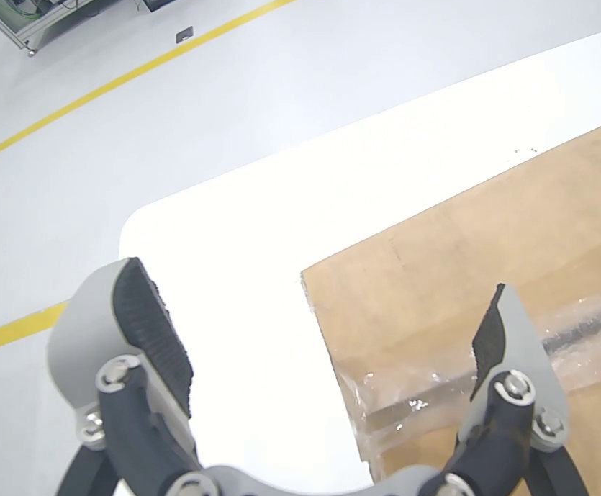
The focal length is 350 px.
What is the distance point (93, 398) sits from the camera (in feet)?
0.285

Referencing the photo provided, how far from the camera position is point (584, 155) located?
231 millimetres

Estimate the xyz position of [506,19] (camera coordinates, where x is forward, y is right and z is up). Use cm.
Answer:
(137.3, 84.8, 95.1)

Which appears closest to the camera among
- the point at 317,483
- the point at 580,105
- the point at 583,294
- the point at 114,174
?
the point at 583,294

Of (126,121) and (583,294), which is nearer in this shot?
(583,294)

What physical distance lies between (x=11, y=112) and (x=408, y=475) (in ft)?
10.914

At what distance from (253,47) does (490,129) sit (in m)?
1.714

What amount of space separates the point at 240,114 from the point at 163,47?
949mm

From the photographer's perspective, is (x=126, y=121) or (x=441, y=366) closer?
(x=441, y=366)

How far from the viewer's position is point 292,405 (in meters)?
0.384

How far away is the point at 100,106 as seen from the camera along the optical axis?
6.844 feet

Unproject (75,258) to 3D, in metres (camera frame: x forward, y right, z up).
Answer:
(1.581, -1.008, -0.045)

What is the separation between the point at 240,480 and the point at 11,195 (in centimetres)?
255.7

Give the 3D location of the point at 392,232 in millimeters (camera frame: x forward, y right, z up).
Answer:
(266, 72, 12)

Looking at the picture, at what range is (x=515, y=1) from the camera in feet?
4.596

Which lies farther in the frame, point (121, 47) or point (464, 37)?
point (121, 47)

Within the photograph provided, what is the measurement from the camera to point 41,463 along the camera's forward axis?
1.174m

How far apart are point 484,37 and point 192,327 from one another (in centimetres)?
159.0

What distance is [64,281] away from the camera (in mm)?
1542

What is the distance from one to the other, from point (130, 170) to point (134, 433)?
6.156 feet

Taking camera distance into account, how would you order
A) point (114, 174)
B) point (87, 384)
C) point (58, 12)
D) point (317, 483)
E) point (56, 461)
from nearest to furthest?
1. point (87, 384)
2. point (317, 483)
3. point (56, 461)
4. point (114, 174)
5. point (58, 12)

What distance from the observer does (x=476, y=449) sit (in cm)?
6.8

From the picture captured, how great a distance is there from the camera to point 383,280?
249 millimetres
